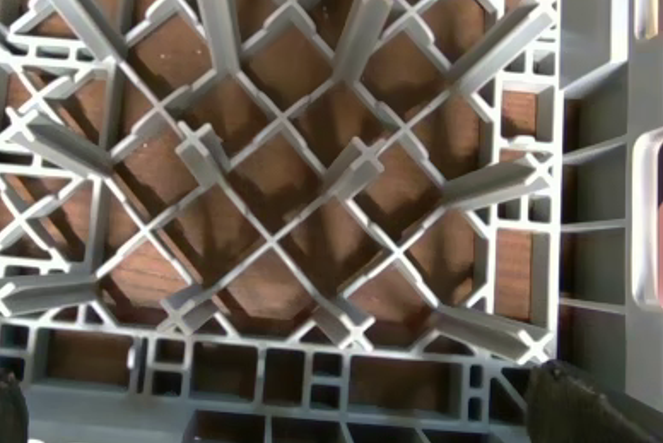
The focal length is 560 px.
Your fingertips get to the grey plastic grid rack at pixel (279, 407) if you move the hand 4 mm to the right, 113 mm down and 103 mm forward.
